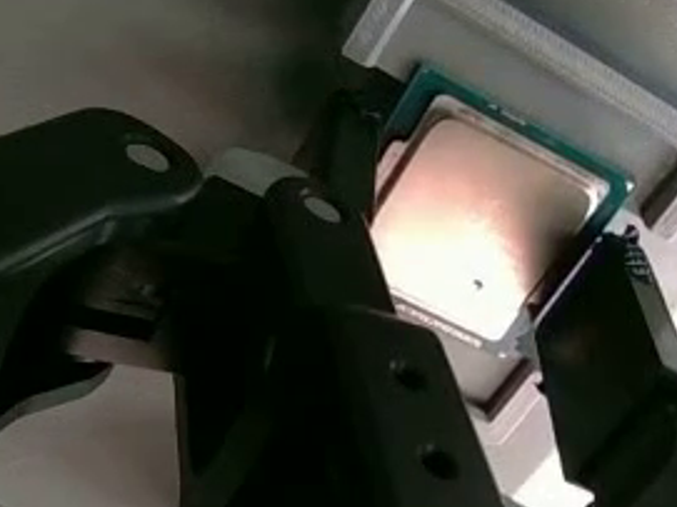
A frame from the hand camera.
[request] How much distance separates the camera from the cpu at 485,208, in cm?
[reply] The camera is 14.6 cm from the cpu at 485,208.
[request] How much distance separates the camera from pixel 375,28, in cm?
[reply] The camera is 13.6 cm from pixel 375,28.
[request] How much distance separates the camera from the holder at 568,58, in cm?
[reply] The camera is 13.7 cm from the holder at 568,58.
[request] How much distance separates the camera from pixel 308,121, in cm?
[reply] The camera is 15.6 cm from pixel 308,121.
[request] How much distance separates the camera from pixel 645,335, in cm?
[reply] The camera is 12.8 cm from pixel 645,335.
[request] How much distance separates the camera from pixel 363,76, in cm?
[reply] The camera is 14.8 cm from pixel 363,76.
